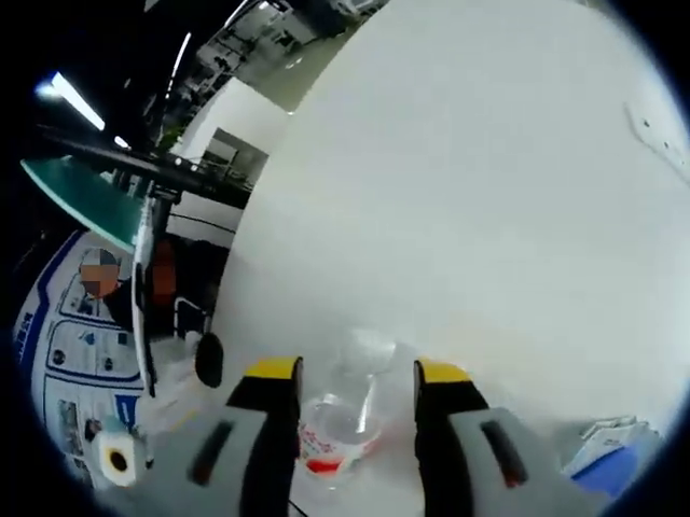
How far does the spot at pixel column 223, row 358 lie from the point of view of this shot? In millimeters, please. 287 mm
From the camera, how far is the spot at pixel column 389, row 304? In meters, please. 0.16 m
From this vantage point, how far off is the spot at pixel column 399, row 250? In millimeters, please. 166 mm
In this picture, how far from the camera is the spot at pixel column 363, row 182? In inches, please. 8 in
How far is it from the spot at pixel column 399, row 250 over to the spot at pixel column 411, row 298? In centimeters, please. 4 cm
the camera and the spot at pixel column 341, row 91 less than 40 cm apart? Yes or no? yes
